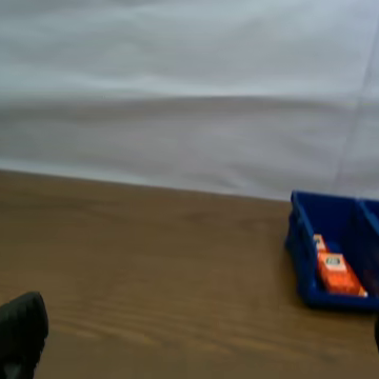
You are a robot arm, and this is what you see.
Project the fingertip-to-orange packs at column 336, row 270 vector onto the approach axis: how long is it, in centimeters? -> 27.1 cm
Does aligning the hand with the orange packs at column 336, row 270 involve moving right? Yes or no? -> Yes
